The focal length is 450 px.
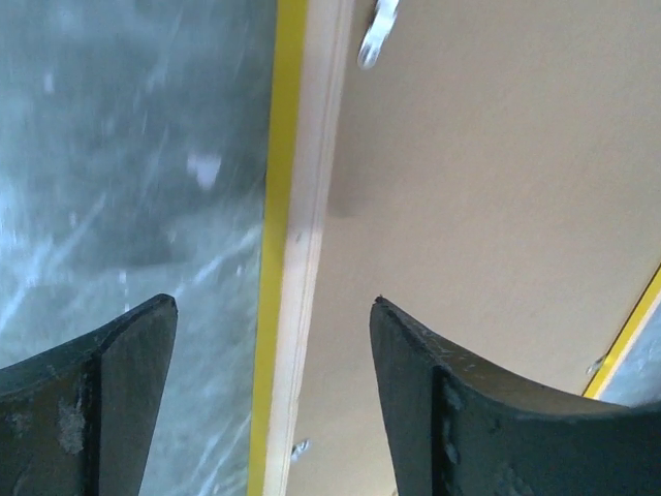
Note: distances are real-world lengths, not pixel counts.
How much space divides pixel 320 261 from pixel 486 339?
0.154m

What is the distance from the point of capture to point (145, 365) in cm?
11.2

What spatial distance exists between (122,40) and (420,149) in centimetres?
11.7

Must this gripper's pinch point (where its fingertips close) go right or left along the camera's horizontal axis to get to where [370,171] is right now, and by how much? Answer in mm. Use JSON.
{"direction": "right", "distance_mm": 35}

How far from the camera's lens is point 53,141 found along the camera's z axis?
12.3cm

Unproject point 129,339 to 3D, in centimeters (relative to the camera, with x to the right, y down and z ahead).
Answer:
(-4.8, 2.2, 10.2)

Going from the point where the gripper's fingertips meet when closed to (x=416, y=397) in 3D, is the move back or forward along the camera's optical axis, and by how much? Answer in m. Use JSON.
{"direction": "back", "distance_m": 0.051}

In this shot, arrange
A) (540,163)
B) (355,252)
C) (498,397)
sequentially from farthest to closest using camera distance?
(540,163) → (355,252) → (498,397)

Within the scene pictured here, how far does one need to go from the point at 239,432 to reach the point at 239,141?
156mm

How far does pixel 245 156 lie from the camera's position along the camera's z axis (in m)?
0.156

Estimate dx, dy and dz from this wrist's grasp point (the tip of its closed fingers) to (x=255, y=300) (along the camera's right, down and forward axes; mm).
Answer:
(-13, 4, 44)

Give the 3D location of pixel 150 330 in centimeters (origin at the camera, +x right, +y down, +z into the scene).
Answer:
(-4.9, 2.2, 11.7)

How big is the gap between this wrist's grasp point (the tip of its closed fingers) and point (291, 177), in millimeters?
45

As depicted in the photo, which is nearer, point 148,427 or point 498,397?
point 498,397

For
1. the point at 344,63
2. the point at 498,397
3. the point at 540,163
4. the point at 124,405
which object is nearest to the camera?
the point at 498,397

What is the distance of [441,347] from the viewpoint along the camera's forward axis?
100 millimetres

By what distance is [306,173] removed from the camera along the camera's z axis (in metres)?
0.161

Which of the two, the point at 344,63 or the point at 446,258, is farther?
the point at 446,258

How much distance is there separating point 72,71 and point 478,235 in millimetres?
191

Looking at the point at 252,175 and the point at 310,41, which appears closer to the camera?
the point at 310,41

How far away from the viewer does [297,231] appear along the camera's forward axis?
17.1 centimetres

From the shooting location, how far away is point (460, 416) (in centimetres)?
7.3

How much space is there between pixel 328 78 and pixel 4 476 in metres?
0.135

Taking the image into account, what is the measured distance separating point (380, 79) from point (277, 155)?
4.6 cm

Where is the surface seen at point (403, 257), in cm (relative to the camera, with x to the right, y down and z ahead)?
(3.3, 0.5, 21.3)

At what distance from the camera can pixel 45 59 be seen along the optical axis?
0.112 metres

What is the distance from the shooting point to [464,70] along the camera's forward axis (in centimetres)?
17.7
